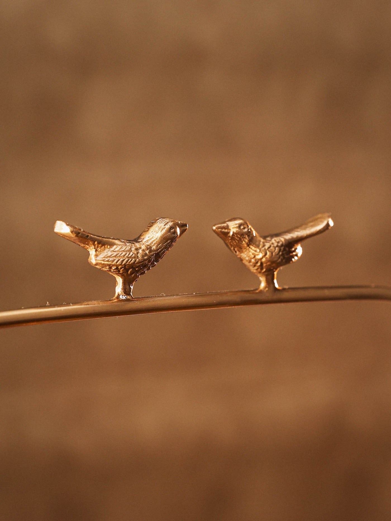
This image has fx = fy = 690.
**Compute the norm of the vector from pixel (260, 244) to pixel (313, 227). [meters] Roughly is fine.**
0.01 meters

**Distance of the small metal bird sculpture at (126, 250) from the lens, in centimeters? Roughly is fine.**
12 centimeters

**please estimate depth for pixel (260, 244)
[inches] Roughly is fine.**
5 inches

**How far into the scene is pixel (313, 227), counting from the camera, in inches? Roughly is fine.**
5 inches

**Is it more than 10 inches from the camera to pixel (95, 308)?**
no

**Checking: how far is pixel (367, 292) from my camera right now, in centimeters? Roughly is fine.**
13 centimeters

